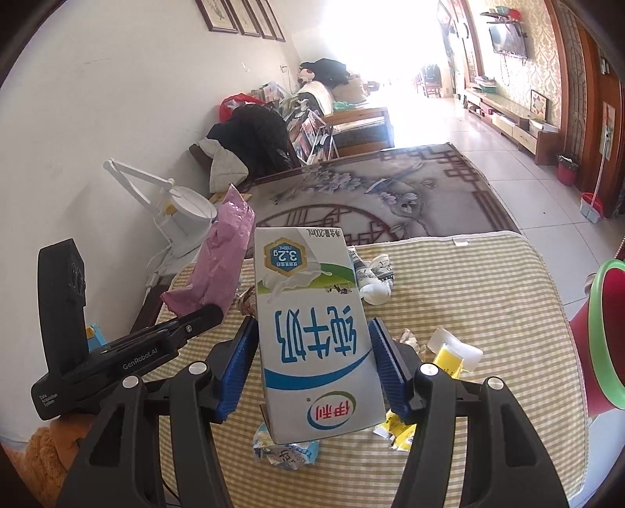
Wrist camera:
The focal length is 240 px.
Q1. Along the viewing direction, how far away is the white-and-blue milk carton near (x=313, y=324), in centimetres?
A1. 10.9

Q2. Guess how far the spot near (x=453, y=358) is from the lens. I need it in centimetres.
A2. 20.1

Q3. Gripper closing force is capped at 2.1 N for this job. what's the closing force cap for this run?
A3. The closing force is capped at 2.1 N.

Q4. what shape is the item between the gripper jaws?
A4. rectangular box

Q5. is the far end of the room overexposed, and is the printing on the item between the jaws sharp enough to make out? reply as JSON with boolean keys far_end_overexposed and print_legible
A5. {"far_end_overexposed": true, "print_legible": true}

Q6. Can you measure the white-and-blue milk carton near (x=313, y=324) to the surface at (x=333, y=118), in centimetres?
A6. 207.4

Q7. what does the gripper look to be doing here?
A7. It appears to be picking up or holding a milk carton over a cluttered checkered surface.

